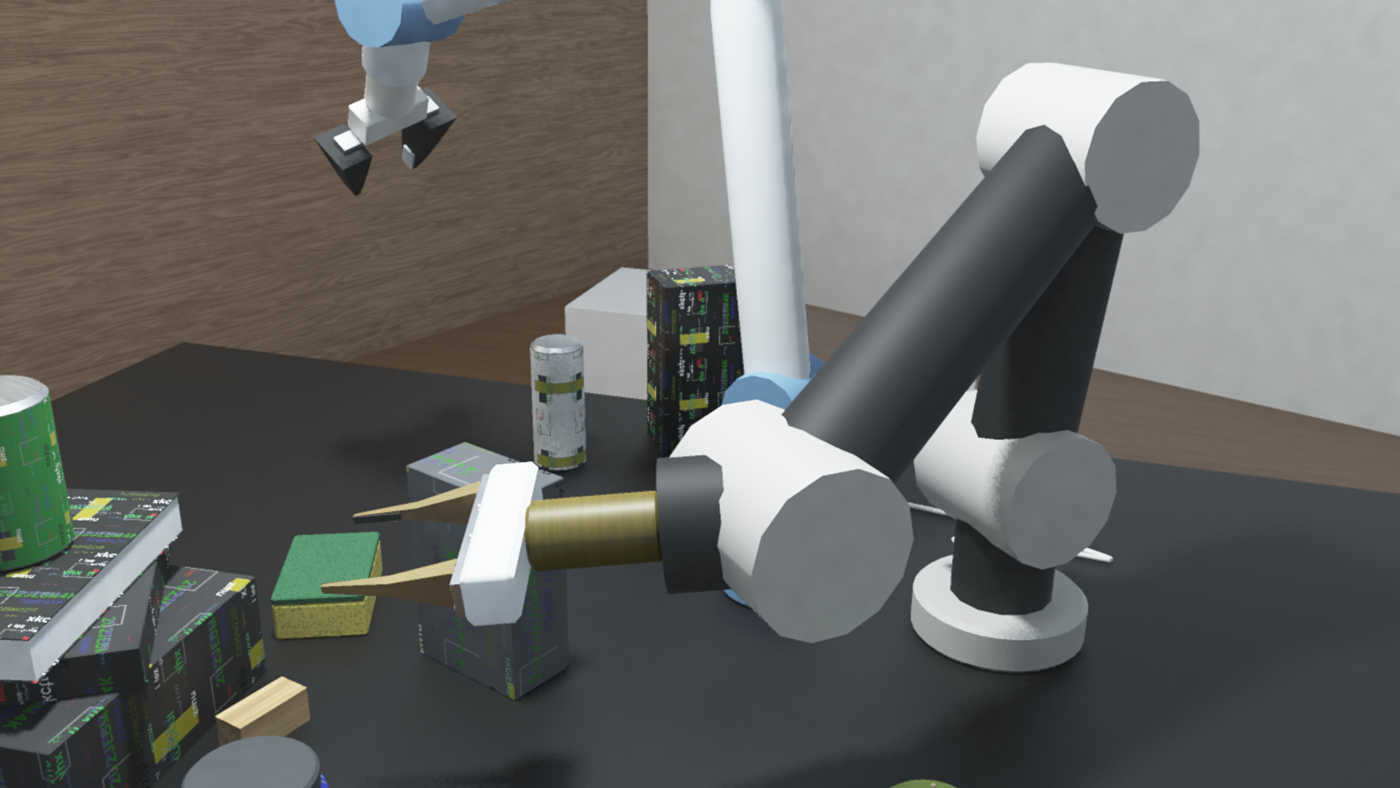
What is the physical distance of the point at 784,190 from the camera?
950 mm

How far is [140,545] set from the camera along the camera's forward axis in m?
0.862

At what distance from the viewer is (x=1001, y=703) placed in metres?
0.924

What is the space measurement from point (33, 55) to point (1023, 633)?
283.7 centimetres

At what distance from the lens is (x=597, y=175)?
4548mm

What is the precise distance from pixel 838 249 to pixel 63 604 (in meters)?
3.722

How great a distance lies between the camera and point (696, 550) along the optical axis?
700 millimetres

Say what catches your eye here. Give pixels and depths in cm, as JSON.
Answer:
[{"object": "can", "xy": [558, 403], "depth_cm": 126.5}, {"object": "box", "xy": [689, 348], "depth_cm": 130.3}]

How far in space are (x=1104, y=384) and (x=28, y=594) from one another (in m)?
3.372

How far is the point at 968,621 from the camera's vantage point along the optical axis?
0.964 metres

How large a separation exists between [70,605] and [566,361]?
563mm

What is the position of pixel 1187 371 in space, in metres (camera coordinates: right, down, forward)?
(1.425, -0.066, 3.699)

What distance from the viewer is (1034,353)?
908 mm

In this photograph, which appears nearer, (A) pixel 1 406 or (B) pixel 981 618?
(A) pixel 1 406

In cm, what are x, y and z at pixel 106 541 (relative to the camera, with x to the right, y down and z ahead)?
(-39.5, 9.8, 84.3)

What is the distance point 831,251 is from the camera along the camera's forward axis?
4353 mm

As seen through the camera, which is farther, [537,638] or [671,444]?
[671,444]

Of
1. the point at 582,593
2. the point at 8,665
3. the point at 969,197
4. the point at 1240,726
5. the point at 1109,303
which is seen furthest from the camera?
the point at 1109,303
